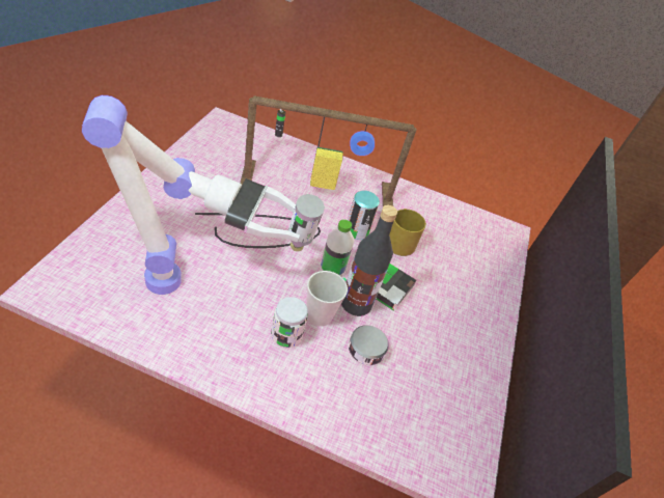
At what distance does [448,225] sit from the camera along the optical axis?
1.462 meters

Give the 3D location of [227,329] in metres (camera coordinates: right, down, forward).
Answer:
(-0.224, 0.172, 1.095)

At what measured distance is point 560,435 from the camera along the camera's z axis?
2.844 ft

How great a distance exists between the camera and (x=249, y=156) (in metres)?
1.368

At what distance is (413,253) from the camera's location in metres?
1.358

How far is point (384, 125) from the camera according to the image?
1.285 meters

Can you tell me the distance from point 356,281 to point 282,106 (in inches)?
18.89

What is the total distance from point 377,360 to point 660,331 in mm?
1844

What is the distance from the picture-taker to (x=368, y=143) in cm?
131.6

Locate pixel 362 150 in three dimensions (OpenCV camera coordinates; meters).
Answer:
(0.080, -0.256, 1.332)

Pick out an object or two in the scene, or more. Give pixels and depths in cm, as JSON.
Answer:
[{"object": "can", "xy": [368, 344], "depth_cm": 109.2}, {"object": "bottle", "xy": [305, 220], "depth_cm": 100.2}, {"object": "mug", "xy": [404, 238], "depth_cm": 129.6}]

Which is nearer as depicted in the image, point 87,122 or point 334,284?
point 87,122

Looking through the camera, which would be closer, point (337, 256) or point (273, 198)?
point (273, 198)

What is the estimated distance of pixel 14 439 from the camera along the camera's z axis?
1.507 m

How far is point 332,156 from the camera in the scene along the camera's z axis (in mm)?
1335

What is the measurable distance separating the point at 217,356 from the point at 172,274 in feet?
0.705

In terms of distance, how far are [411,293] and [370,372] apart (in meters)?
0.259
